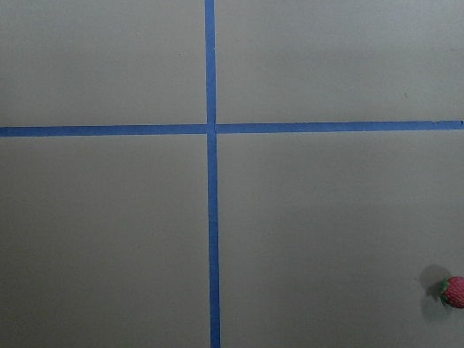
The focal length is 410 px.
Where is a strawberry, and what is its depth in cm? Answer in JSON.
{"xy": [459, 292], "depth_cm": 39.3}
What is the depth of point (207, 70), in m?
0.425
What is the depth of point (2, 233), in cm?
40.8
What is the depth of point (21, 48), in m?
0.419
